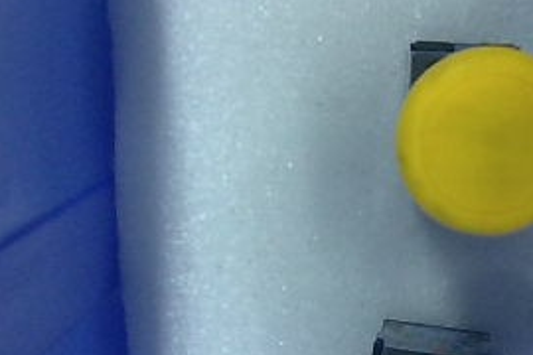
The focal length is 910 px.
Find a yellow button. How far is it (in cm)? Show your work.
Position in the image: (488, 125)
Edges: (490, 46), (490, 233)
Size in the image = 233 - 46 = 187 px
Physical size ≈ 3.5 cm
Distance from the camera = focal length · physical size / size in the image = 910 · 3.5 / 187 = 17.0 cm
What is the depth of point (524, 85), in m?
0.168
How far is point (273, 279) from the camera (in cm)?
24.8
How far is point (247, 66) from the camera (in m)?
0.236
